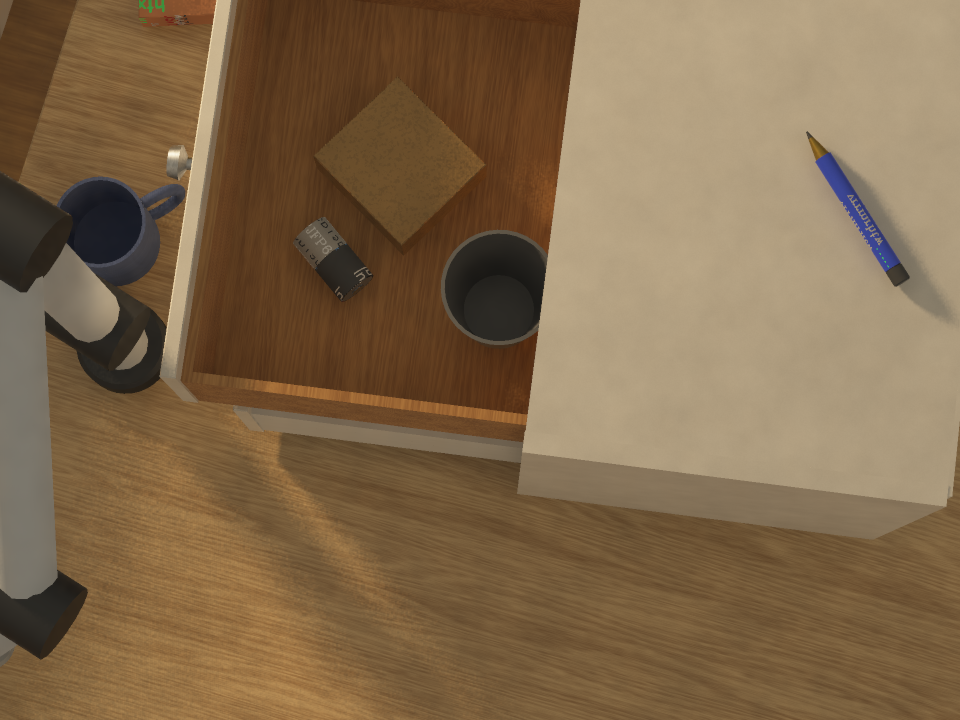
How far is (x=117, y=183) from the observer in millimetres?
1969

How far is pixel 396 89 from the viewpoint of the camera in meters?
1.847

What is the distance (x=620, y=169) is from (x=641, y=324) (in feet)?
0.382

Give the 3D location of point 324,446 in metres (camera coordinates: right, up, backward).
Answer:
(-0.134, -0.075, -2.024)

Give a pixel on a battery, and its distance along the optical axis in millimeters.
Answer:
(333, 259), 1837 millimeters

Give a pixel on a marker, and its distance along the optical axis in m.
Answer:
(858, 213), 1.705 m

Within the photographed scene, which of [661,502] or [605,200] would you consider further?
[661,502]

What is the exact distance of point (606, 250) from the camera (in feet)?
5.627

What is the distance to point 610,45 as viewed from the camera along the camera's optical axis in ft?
5.703

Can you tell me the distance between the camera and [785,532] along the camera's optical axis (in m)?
2.011

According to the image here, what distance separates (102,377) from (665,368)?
0.544m

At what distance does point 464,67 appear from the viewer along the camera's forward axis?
6.213 feet

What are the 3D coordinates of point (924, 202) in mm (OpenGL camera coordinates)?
(326, 116, -1719)

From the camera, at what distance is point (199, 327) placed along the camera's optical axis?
1753mm

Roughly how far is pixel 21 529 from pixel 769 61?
2.102ft

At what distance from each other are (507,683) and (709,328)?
43.8 centimetres

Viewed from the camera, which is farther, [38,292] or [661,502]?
[661,502]

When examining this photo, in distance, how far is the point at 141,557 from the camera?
201.0 cm

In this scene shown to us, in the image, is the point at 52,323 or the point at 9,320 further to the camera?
the point at 52,323
